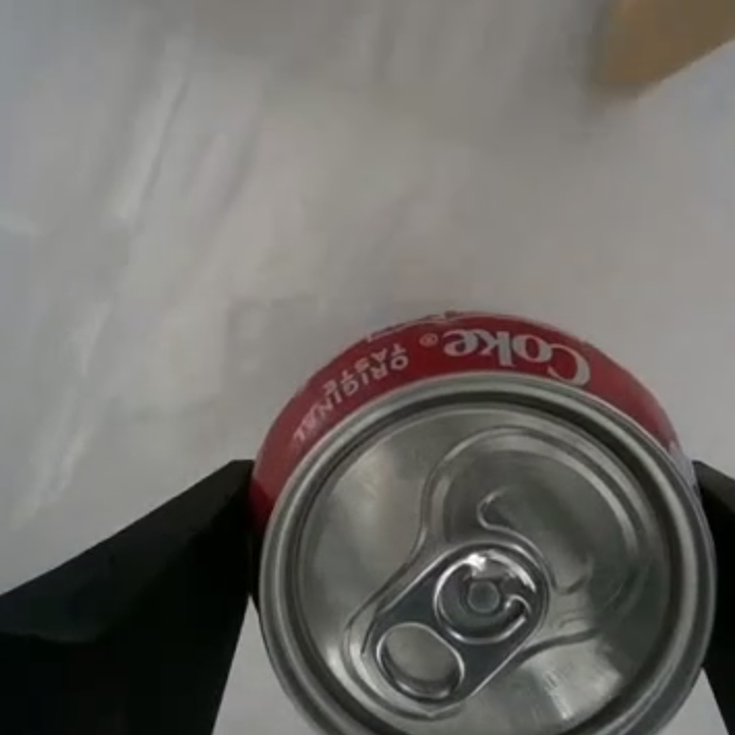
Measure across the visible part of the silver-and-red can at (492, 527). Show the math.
Real size ~ 5.5 cm
Edges: (261, 527), (704, 527)
Size in pixels = 704 - 261 = 443 px
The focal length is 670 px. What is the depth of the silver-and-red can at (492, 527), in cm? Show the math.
Depth = focal length * real size / size in pixels = 670 * 5.5 / 443 = 8.3 cm
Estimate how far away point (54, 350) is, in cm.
21.6
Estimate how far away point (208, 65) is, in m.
0.206
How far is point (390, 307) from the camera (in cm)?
21.9
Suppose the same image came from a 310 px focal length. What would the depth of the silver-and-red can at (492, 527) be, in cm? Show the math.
Depth = focal length * real size / size in pixels = 310 * 5.5 / 443 = 3.8 cm
